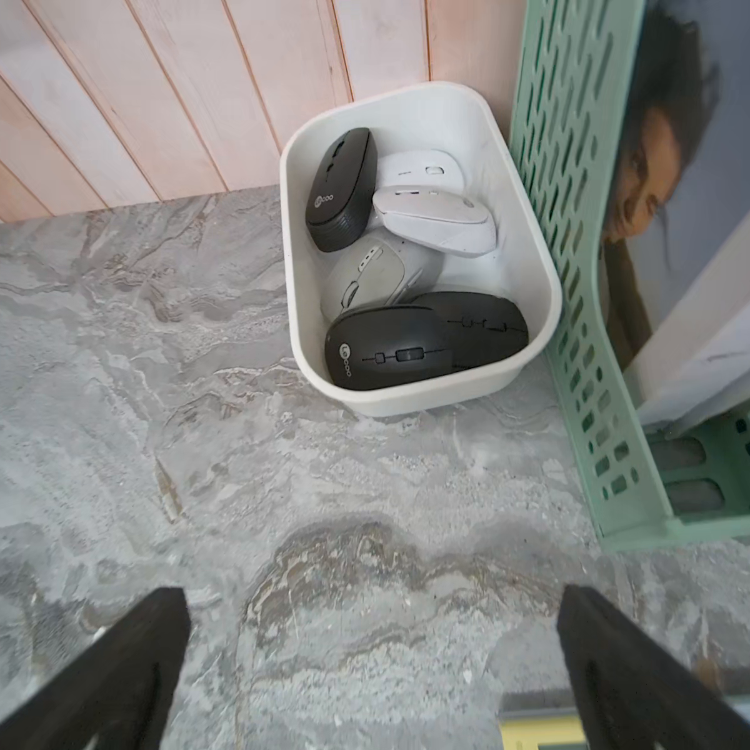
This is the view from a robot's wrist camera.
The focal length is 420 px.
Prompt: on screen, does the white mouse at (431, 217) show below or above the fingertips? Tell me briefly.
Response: In the frame, the white mouse at (431, 217) is above the fingertips.

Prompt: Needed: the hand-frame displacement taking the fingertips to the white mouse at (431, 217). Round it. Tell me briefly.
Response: I'd say 4 centimeters right, 4 centimeters up and 25 centimeters forward.

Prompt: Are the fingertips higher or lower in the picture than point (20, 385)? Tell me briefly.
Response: The fingertips are lower in the picture.

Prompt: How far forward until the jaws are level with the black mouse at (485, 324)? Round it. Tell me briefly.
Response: 21 centimeters.

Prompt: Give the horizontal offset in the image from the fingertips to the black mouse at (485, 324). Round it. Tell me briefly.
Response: 7 centimeters right, approximately.

